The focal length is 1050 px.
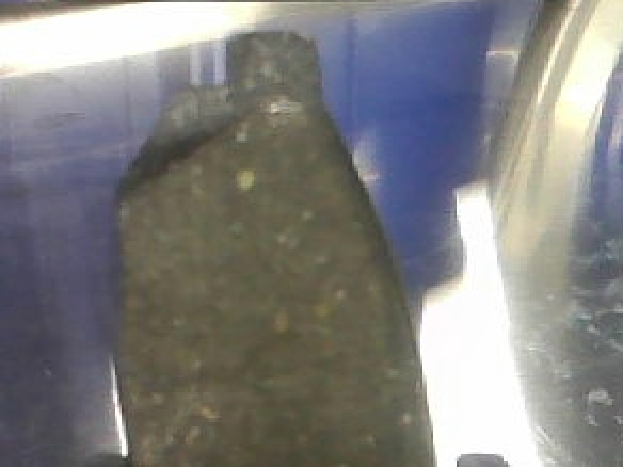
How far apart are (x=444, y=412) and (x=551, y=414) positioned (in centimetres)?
4.9

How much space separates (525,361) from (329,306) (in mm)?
372

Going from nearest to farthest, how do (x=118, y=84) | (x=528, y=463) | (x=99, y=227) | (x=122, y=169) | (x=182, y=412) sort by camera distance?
(x=182, y=412), (x=528, y=463), (x=99, y=227), (x=122, y=169), (x=118, y=84)

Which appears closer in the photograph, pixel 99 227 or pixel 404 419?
pixel 404 419

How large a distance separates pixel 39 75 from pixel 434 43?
0.262 m

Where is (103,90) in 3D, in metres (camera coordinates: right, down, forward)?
(-0.112, -0.077, 0.566)

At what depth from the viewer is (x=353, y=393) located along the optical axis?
0.109 m

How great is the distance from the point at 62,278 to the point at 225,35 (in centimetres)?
24.2

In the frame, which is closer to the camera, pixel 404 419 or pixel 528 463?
pixel 404 419

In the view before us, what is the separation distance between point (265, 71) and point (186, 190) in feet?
0.054

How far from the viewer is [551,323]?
49.3cm

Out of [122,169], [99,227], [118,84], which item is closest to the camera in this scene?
[99,227]

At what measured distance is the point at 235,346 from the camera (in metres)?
0.110

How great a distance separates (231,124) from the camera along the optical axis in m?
0.113

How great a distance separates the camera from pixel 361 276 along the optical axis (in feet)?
0.364

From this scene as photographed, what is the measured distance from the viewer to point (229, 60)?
123 millimetres

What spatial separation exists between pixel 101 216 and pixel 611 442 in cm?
24.6

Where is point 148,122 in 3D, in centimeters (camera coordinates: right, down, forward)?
(-8.6, -5.8, 55.1)

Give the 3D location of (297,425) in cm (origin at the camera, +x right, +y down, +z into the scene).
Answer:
(-0.1, 2.0, 10.9)

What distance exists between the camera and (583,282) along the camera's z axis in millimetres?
522

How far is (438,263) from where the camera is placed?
20.14 inches

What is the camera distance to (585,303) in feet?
1.667

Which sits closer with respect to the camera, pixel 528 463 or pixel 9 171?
pixel 528 463
